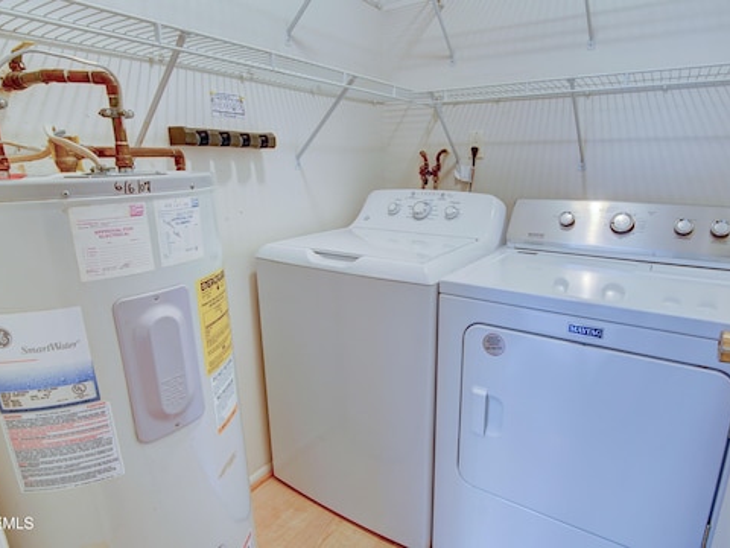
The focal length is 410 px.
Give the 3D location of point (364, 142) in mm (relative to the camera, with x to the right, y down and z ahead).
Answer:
(2, -693, 2177)

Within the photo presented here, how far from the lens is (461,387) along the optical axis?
4.00ft

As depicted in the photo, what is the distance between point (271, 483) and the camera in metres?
1.85

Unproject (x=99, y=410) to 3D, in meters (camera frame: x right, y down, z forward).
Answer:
(-0.45, 0.23, 0.74)

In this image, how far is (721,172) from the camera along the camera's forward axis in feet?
4.82

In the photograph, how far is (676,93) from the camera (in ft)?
4.94

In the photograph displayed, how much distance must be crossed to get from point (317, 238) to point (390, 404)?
734mm

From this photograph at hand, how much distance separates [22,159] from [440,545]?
1.62 meters

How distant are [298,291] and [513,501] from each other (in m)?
0.95

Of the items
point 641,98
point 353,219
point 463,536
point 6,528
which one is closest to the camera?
point 6,528

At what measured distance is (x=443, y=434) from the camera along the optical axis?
1299 millimetres

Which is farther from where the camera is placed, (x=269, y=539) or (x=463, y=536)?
(x=269, y=539)

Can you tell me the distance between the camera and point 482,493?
1.25 metres

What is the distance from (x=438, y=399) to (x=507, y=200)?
1.13 meters

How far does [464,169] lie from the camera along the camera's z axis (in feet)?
6.76

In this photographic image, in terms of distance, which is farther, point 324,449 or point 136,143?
point 324,449

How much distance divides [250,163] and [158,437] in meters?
1.09

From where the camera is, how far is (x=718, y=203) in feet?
4.89

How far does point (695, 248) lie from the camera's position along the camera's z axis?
4.36 feet

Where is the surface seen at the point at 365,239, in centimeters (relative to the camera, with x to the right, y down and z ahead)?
(1, -14, 168)

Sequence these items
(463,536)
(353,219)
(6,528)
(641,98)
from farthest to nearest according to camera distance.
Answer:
(353,219) → (641,98) → (463,536) → (6,528)

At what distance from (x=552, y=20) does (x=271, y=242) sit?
1.52m
